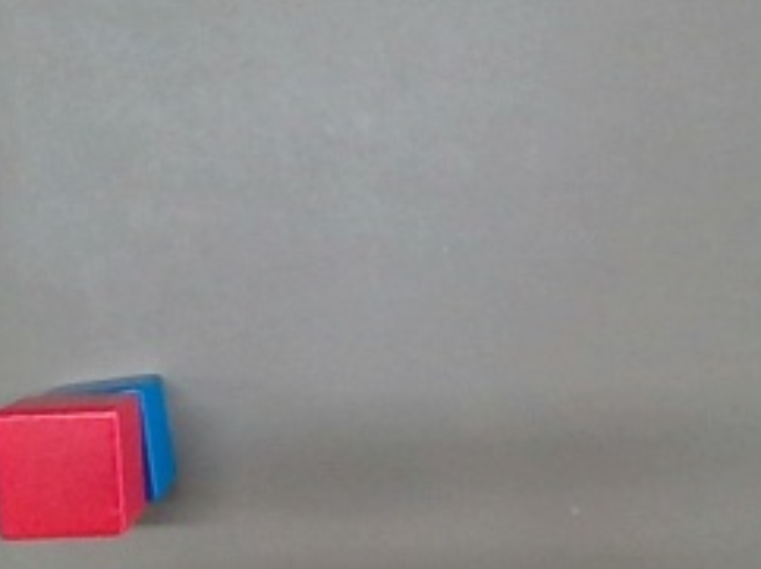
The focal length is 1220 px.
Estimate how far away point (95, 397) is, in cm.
49.1
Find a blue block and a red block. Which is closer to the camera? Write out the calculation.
Blue block: pixel (158, 394), depth ≈ 54.1 cm
Red block: pixel (67, 447), depth ≈ 45.3 cm
Depths: 45.3 < 54.1
Closer: red block
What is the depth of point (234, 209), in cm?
54.4
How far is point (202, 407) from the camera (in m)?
0.55
